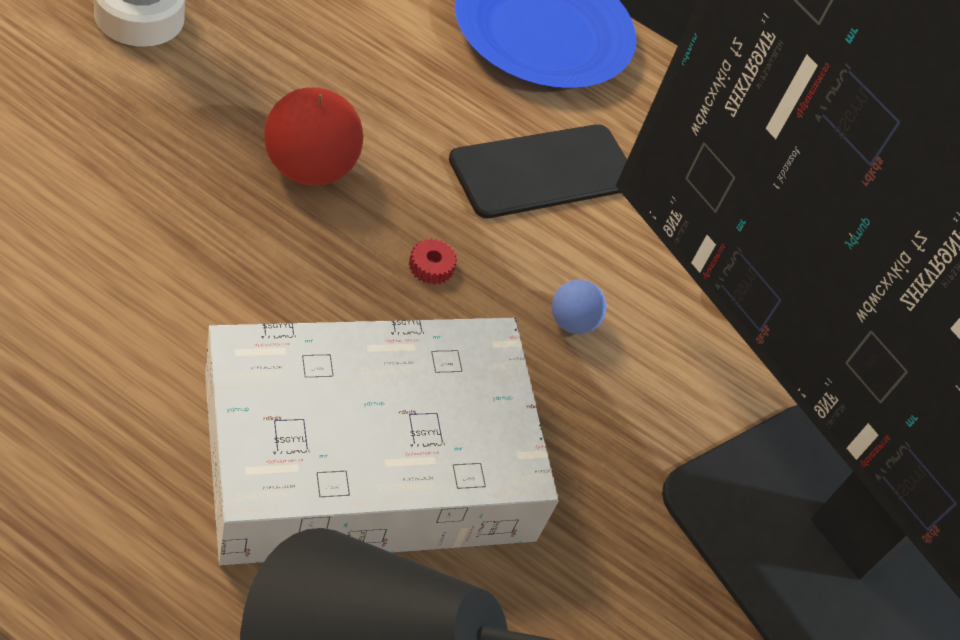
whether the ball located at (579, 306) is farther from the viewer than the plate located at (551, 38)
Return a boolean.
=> False
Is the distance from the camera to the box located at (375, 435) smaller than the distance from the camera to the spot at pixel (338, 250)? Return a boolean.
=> True
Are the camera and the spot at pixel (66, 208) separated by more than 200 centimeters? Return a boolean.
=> False
